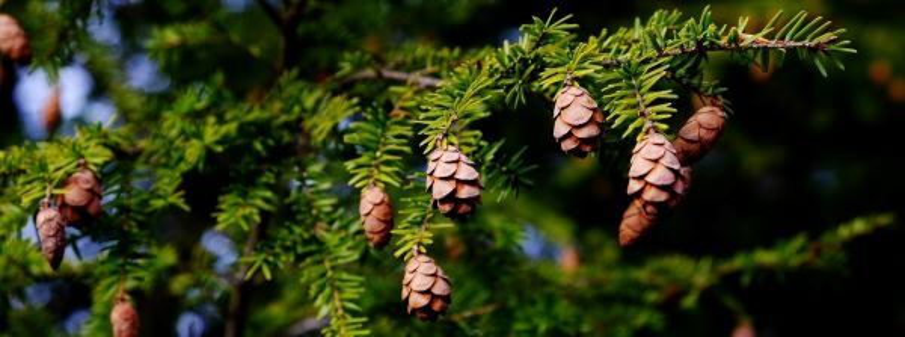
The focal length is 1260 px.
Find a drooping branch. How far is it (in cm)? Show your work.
Location: (724, 47)
Endpoints: (601, 62), (833, 38)
Span in pixels = √((833 - 601)² + (62 - 38)²) = 233 px
Actual span ≈ 6.5 cm
Depth = focal length × actual span / span in pixels = 1260 × 6.5 / 233 = 35.2 cm
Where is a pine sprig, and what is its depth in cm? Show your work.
Location: (457, 109)
Endpoints: (426, 151), (486, 67)
Span in pixels = √((486 - 426)² + (151 - 67)²) = 103 px
Actual span ≈ 3.1 cm
Depth = focal length × actual span / span in pixels = 1260 × 3.1 / 103 = 37.9 cm
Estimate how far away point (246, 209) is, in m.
0.44
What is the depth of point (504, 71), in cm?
38.4
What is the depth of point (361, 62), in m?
0.48
